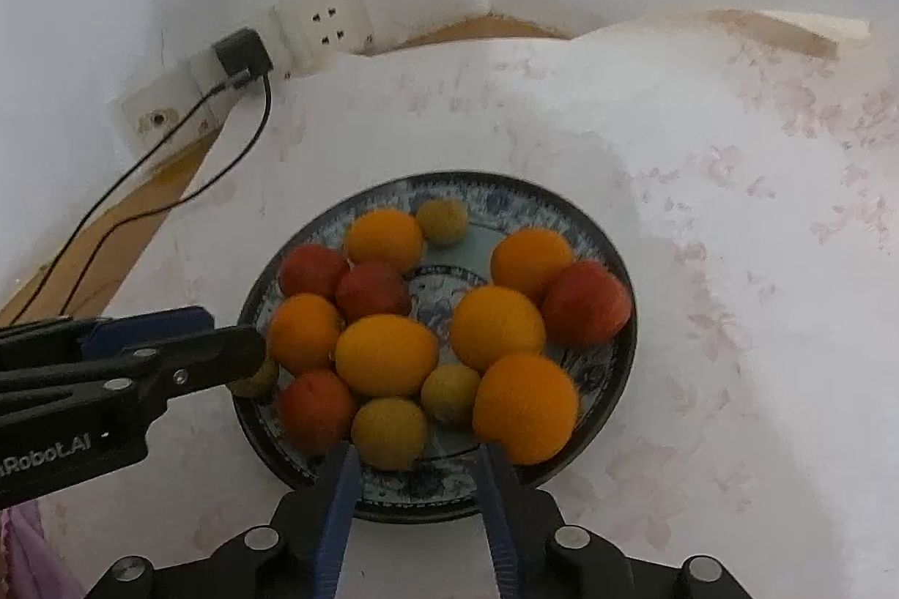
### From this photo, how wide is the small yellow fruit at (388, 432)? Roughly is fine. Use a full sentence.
The true width of the small yellow fruit at (388, 432) is 3 centimetres.

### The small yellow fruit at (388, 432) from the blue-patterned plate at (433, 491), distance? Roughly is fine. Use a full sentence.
The Euclidean distance from the small yellow fruit at (388, 432) to the blue-patterned plate at (433, 491) measures 3 centimetres.

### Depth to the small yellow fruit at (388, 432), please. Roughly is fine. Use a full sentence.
From the viewpoint of this photo, the small yellow fruit at (388, 432) is 15 centimetres away.

